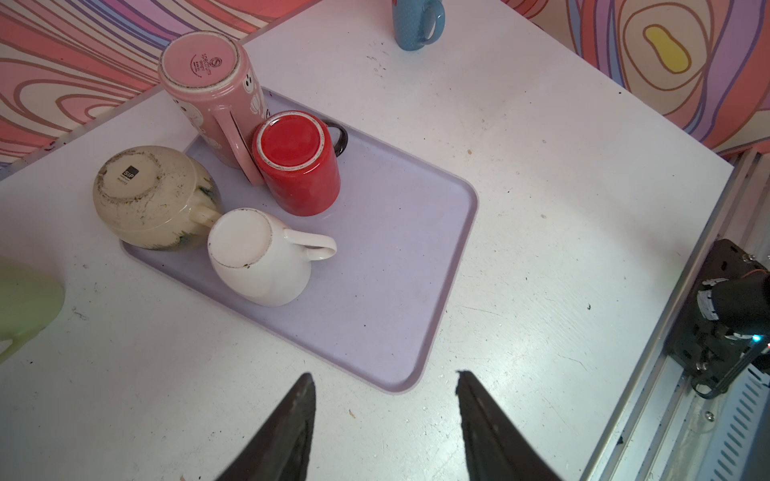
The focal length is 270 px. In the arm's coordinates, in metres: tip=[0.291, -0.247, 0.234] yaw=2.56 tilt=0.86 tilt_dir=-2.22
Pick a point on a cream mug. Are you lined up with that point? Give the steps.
Cream mug: at (260, 254)
Spot straight below the gripper: (368, 368)
Gap right in the image ~ -0.094 m
Gap up in the image ~ 0.084 m
Image right, in the arm's axes = (cos(yaw), sin(yaw)) = (cos(2.56), sin(2.56)) = (-0.836, 0.549)
Image up, in the arm's axes = (-sin(yaw), cos(yaw)) = (-0.549, -0.836)
Move = gap right * image right + gap up * image up = -0.094 * (-0.836, 0.549) + 0.084 * (-0.549, -0.836) = (0.032, -0.122) m
Goal = tip + move = (0.291, -0.247) + (0.032, -0.122) = (0.323, -0.369) m
Length of the move = sqrt(0.032**2 + (-0.122)**2) = 0.126 m
Lined up (within 0.02 m)? 0.126 >= 0.02, so no
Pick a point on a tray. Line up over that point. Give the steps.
Tray: at (365, 314)
Spot straight below the gripper: (368, 368)
Gap right in the image ~ -0.005 m
Gap up in the image ~ 0.053 m
Image right, in the arm's axes = (cos(yaw), sin(yaw)) = (cos(2.56), sin(2.56)) = (-0.836, 0.549)
Image up, in the arm's axes = (-sin(yaw), cos(yaw)) = (-0.549, -0.836)
Move = gap right * image right + gap up * image up = -0.005 * (-0.836, 0.549) + 0.053 * (-0.549, -0.836) = (-0.025, -0.047) m
Goal = tip + move = (0.291, -0.247) + (-0.025, -0.047) = (0.266, -0.294) m
Length of the move = sqrt((-0.025)**2 + (-0.047)**2) = 0.053 m
Already lined up (within 0.02 m)? 0.053 >= 0.02, so no
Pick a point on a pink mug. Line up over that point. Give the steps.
Pink mug: at (207, 75)
Spot straight below the gripper: (368, 368)
Gap right in the image ~ -0.167 m
Gap up in the image ~ 0.252 m
Image right, in the arm's axes = (cos(yaw), sin(yaw)) = (cos(2.56), sin(2.56)) = (-0.836, 0.549)
Image up, in the arm's axes = (-sin(yaw), cos(yaw)) = (-0.549, -0.836)
Move = gap right * image right + gap up * image up = -0.167 * (-0.836, 0.549) + 0.252 * (-0.549, -0.836) = (0.001, -0.302) m
Goal = tip + move = (0.291, -0.247) + (0.001, -0.302) = (0.292, -0.549) m
Length of the move = sqrt(0.001**2 + (-0.302)**2) = 0.302 m
Already lined up (within 0.02 m)? 0.302 >= 0.02, so no
